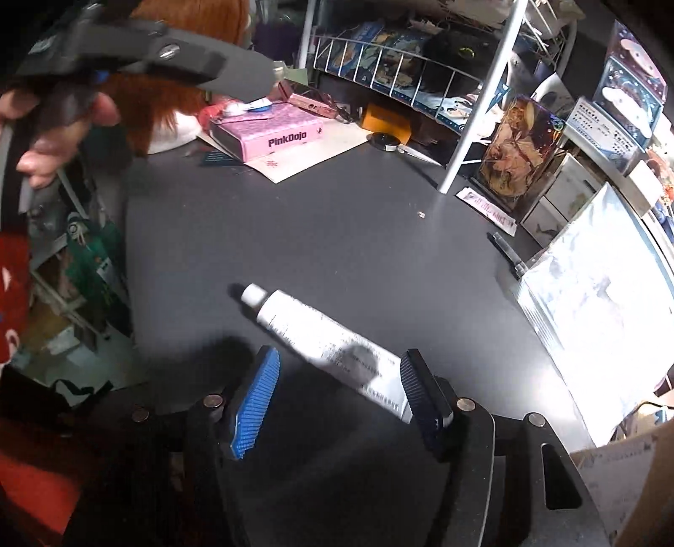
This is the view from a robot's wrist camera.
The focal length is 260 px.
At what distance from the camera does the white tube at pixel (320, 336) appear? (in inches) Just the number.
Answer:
5.5
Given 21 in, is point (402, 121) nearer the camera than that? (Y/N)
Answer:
Y.
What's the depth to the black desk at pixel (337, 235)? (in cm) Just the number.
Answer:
20.4
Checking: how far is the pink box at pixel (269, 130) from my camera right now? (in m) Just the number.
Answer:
0.233
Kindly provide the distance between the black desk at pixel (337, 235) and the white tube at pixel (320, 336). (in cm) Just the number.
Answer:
9.3
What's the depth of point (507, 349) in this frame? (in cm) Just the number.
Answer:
16.8
